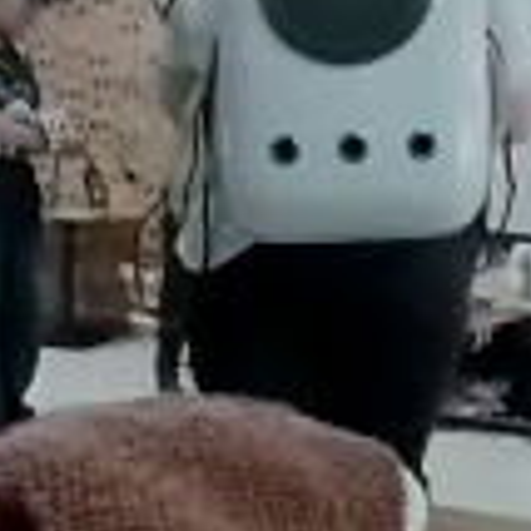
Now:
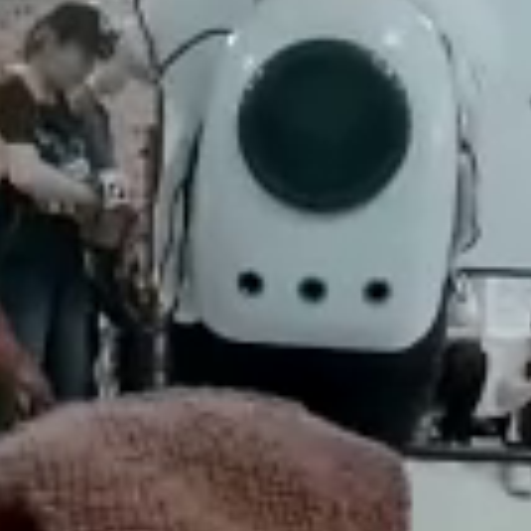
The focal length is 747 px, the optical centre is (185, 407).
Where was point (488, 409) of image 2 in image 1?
out of view
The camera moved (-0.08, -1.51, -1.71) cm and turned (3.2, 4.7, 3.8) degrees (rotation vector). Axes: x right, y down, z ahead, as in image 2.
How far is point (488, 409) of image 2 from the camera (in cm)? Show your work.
In image 1: out of view, so can't triangulate
Depth by eye ≈ 298.2 cm
